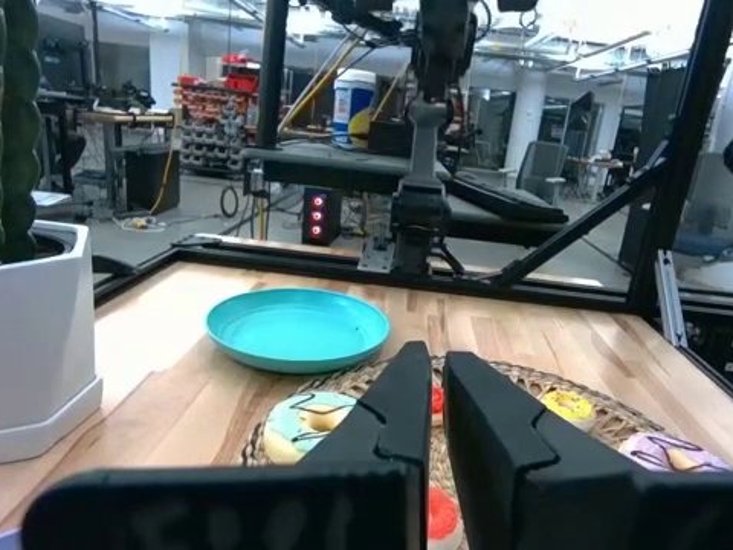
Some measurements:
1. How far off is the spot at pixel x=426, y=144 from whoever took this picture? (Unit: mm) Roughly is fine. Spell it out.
Six hundred thirty-two millimetres.
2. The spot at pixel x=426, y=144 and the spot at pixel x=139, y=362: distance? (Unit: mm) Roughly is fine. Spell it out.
Four hundred twenty millimetres.
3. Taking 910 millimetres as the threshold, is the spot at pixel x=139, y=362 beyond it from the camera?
No.
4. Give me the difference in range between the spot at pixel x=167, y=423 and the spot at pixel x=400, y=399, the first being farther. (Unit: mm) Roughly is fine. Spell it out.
Two hundred fifty-three millimetres.
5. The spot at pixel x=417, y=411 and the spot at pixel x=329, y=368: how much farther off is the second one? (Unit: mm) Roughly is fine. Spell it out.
Three hundred twenty-eight millimetres.
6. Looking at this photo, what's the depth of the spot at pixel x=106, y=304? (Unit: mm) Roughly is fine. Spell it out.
Four hundred eighty-three millimetres.
